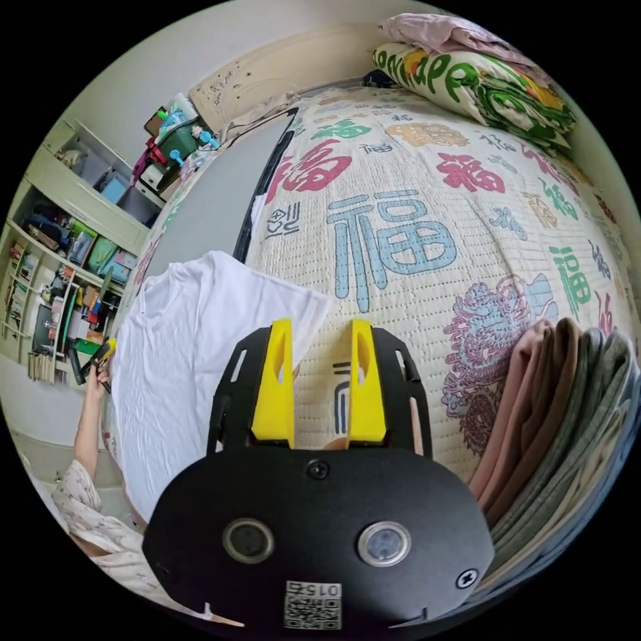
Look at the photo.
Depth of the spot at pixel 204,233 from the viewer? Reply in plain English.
Roughly 13.8 inches.
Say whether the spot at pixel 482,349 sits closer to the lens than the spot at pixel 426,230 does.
yes
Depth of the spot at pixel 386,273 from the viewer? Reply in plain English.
Maybe 7.9 inches.
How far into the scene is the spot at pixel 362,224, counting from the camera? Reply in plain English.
Approximately 9.0 inches.
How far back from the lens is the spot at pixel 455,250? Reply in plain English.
That's 7.1 inches.
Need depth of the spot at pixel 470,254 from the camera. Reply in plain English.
Depth: 6.8 inches.
